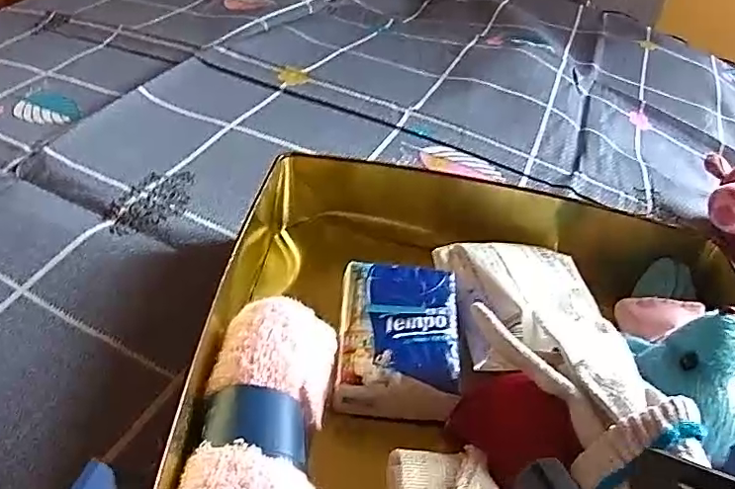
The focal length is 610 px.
Horizontally in the photo, is the path from the teal plush at column 704, row 359 to the red plush at column 506, row 417 to the right or to the left?
Left.
To put the teal plush at column 704, row 359 where the blue tissue pack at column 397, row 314 is, should it go right or left in the photo?
Left.
To be placed on the blue tissue pack, does the red plush at column 506, row 417 have to go down or up in the frame?
Up.
Is the blue tissue pack wider than 7 cm across?
No.
